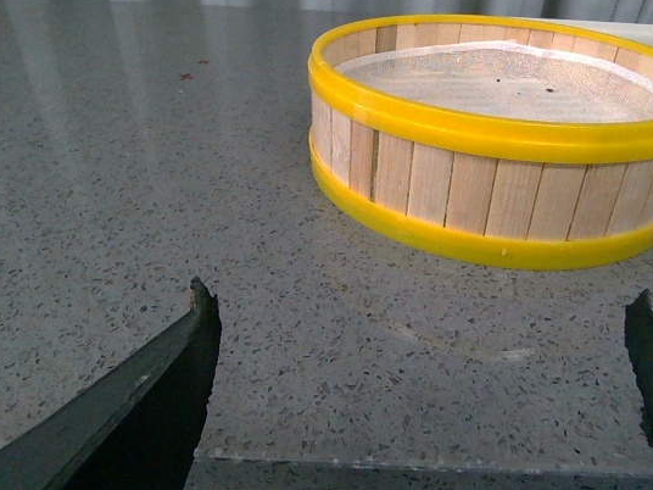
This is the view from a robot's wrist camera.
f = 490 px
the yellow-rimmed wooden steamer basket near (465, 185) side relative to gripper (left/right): Right
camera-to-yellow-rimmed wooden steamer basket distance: 19.9 cm
